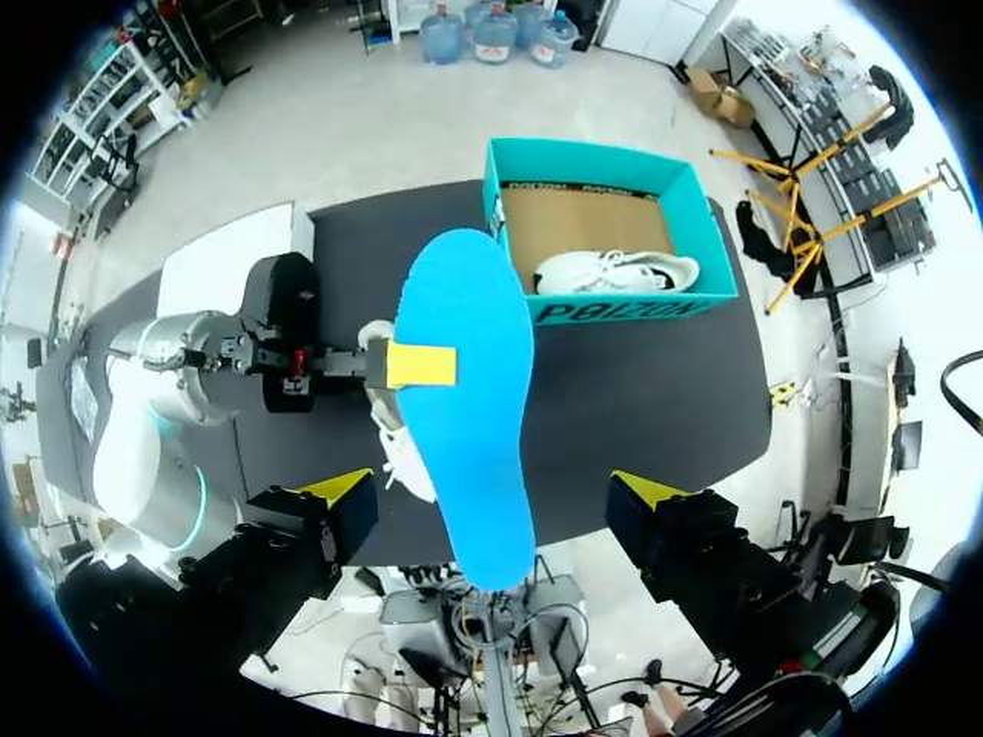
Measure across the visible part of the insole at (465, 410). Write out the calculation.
True size ≈ 7.3 cm
Edge pixels: (400, 410), (522, 410)
Size in pixels = 522 - 400 = 122 px
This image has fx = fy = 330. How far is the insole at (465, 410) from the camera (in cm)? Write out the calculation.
Depth = focal length * true size / size in pixels = 330 * 7.3 / 122 = 19.7 cm
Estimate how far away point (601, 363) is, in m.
0.563
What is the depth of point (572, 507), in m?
0.534
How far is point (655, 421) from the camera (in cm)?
56.3
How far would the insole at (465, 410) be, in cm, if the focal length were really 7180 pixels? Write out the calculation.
Depth = focal length * true size / size in pixels = 7180 * 7.3 / 122 = 429.6 cm
